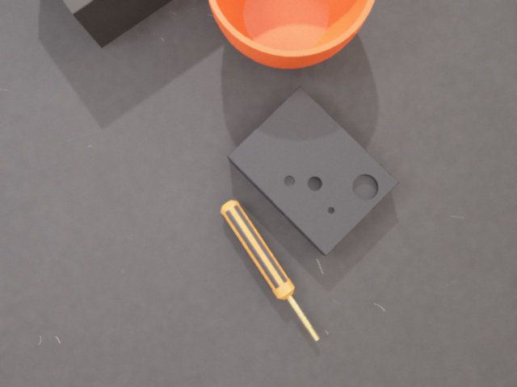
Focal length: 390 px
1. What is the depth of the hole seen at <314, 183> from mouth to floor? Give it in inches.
around 0.3 inches
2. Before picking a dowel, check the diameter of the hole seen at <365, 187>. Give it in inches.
around 0.7 inches
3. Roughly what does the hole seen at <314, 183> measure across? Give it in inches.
around 0.4 inches
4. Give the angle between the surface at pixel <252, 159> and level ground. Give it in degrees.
around 0 degrees
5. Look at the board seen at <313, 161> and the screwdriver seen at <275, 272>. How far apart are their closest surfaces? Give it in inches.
around 0.7 inches
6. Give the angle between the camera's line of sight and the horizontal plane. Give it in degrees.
around 85 degrees
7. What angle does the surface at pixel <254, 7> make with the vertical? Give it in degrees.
around 90 degrees
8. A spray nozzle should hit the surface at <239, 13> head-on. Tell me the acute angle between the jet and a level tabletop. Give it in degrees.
around 47 degrees
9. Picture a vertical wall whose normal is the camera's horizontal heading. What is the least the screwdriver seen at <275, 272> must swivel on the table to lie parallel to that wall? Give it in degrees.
around 56 degrees
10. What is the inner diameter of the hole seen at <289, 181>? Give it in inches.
around 0.3 inches
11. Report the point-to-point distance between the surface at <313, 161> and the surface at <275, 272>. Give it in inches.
around 3.2 inches
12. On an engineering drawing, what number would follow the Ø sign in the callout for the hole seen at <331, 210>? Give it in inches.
around 0.2 inches
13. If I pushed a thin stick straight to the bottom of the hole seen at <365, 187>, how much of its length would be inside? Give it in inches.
around 0.2 inches
